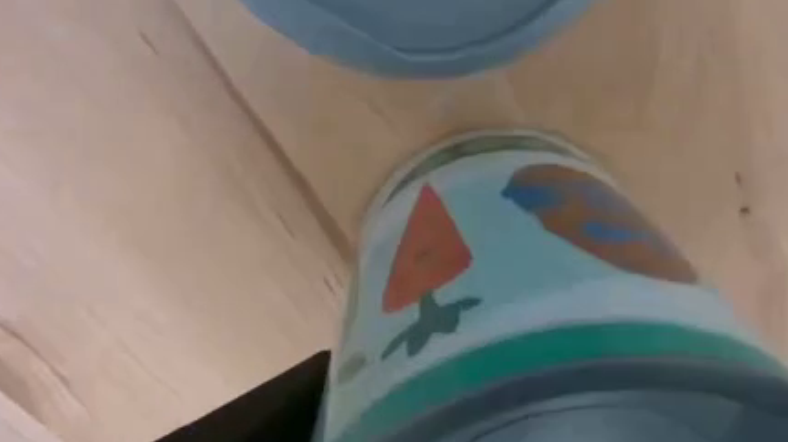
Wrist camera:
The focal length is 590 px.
**Question:** Current distance from fingertips to the carrot-labelled can at column 540, row 358?
A: 53 mm B: 28 mm
**Answer:** A

